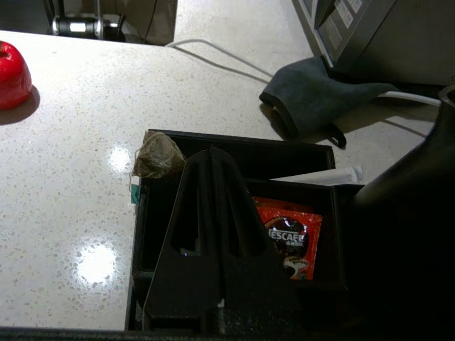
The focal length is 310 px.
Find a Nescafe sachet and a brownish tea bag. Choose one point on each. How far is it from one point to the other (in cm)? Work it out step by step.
Nescafe sachet: pixel (293, 237), depth ≈ 25.8 cm
Brownish tea bag: pixel (158, 157), depth ≈ 22.9 cm
Gap across the image ≈ 12.9 cm
Depth gap = 25.8 - 22.9 = 2.9 cm
Straight-line distance = sqrt(gap across the image^2 + depth gap^2) = sqrt(12.9^2 + 2.9^2) = 13.2 cm
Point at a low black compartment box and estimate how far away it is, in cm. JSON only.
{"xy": [240, 142], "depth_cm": 26.0}
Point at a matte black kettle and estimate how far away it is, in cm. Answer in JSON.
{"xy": [424, 199], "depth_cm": 18.5}
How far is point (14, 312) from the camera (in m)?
0.256
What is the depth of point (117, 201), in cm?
32.2
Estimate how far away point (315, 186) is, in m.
0.249
